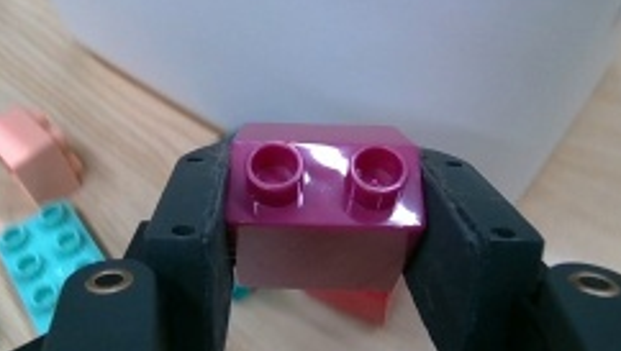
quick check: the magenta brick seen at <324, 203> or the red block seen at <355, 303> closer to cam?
The magenta brick
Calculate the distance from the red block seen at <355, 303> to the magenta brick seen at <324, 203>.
9.9cm
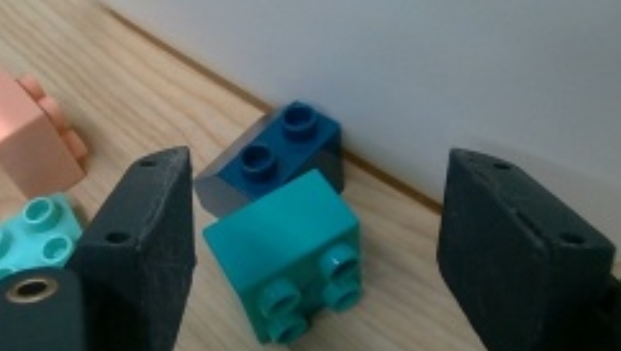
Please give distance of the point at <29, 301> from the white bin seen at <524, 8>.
8.4cm
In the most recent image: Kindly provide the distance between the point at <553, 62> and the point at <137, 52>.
16.8cm
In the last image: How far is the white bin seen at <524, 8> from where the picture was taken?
9.0cm
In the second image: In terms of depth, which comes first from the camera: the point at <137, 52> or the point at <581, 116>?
The point at <581, 116>
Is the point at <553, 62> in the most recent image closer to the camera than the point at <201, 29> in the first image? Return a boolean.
True
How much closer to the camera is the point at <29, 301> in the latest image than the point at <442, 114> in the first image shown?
8.4cm
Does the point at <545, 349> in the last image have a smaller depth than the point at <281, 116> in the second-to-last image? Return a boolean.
True
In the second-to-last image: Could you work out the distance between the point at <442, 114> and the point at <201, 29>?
8.9cm
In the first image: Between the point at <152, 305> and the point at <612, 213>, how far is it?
20.1cm
